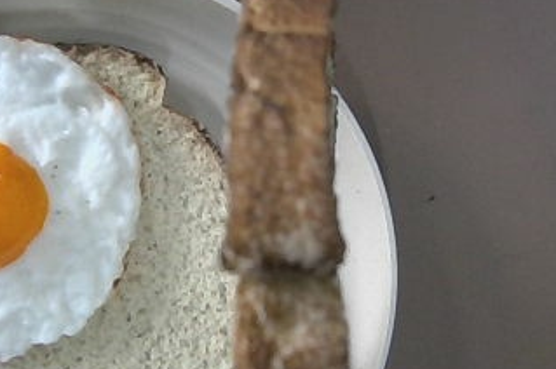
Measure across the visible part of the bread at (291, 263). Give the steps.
Actual size ≈ 1.7 cm
Endpoints: (226, 266), (341, 262)
Size in the image = √((341 - 226)² + (266 - 262)²) = 115 px
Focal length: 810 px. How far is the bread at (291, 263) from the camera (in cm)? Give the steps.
Depth = focal length × actual size / size in the image = 810 × 1.7 / 115 = 12.0 cm
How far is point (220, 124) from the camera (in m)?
0.25
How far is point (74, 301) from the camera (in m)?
0.23
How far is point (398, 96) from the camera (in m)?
0.27
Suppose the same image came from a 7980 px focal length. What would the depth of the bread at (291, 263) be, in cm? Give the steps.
Depth = focal length × actual size / size in the image = 7980 × 1.7 / 115 = 118.0 cm
